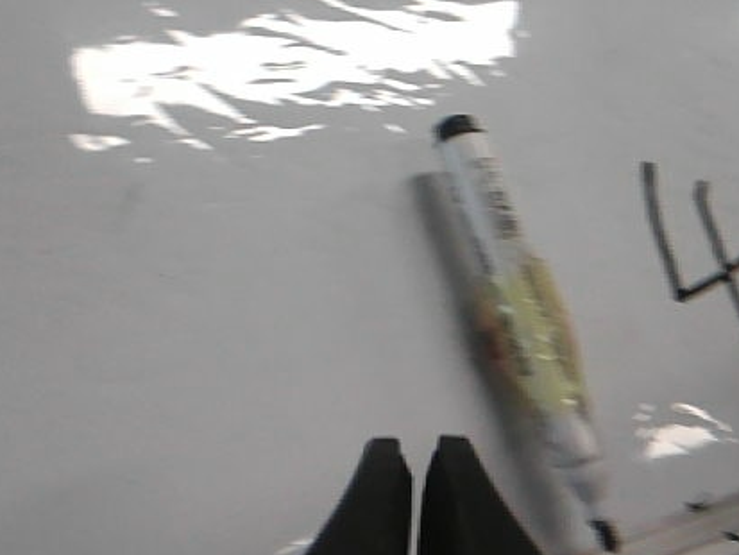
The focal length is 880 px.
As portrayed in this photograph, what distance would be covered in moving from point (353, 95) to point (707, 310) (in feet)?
0.448

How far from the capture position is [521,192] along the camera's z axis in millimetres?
279

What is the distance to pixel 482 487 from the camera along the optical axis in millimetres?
98

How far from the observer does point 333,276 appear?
0.254 m

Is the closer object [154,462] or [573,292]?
[154,462]

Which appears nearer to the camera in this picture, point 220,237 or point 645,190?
point 220,237

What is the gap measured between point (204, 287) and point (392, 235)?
57 mm

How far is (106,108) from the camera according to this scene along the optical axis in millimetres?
247

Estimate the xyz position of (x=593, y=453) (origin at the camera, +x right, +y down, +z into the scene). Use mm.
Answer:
(61, 48, 240)

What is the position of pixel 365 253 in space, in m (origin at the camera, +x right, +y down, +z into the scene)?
(-0.001, -0.007, 0.258)

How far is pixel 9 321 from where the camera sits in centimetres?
22.8

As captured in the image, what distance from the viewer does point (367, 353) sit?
25.1 centimetres

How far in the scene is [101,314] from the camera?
9.24 inches

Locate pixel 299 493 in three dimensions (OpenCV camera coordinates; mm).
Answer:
(-18, 57, 238)

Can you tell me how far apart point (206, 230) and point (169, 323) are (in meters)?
0.028

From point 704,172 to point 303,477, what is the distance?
0.174 metres

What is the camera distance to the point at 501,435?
25.7 cm

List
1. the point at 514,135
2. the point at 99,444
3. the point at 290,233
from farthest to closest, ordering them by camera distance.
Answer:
the point at 514,135 > the point at 290,233 > the point at 99,444

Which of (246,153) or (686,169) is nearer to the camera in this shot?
(246,153)

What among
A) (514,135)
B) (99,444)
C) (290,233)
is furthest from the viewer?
(514,135)

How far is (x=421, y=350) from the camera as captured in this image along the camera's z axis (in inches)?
10.07

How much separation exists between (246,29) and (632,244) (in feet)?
0.461

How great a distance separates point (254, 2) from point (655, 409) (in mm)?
176
